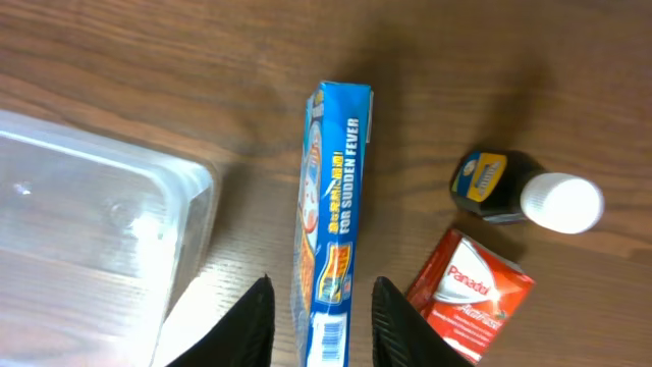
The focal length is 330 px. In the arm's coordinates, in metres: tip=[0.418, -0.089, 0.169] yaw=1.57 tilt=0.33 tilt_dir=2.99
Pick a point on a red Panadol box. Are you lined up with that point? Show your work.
Red Panadol box: pixel (471, 296)
Where the gripper would land: (312, 201)
Gap right in the picture ≈ 0.121 m
Gap up in the picture ≈ -0.067 m
Picture right, in the arm's axes = (cos(yaw), sin(yaw)) = (cos(1.57), sin(1.57)) = (0.001, 1.000)
Picture up, in the arm's axes = (-sin(yaw), cos(yaw)) = (-1.000, 0.001)
Move = gap right × picture right + gap up × picture up = 0.121 × (0.001, 1.000) + (-0.067) × (-1.000, 0.001) = (0.067, 0.121) m
New position = tip + move = (0.418, -0.089) + (0.067, 0.121) = (0.485, 0.032) m
Length of the move = √(0.067² + 0.121²) = 0.138 m
Lined up (within 0.02 m)? 0.138 ≥ 0.02, so no
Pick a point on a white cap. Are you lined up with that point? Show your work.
White cap: pixel (563, 203)
Where the gripper would land: (312, 201)
Gap right in the picture ≈ 0.126 m
Gap up in the picture ≈ 0.018 m
Picture right, in the arm's axes = (cos(yaw), sin(yaw)) = (cos(1.57), sin(1.57)) = (0.001, 1.000)
Picture up, in the arm's axes = (-sin(yaw), cos(yaw)) = (-1.000, 0.001)
Move = gap right × picture right + gap up × picture up = 0.126 × (0.001, 1.000) + 0.018 × (-1.000, 0.001) = (-0.018, 0.126) m
New position = tip + move = (0.418, -0.089) + (-0.018, 0.126) = (0.400, 0.037) m
Length of the move = √((-0.018)² + 0.126²) = 0.127 m
Lined up (within 0.02 m)? 0.127 ≥ 0.02, so no
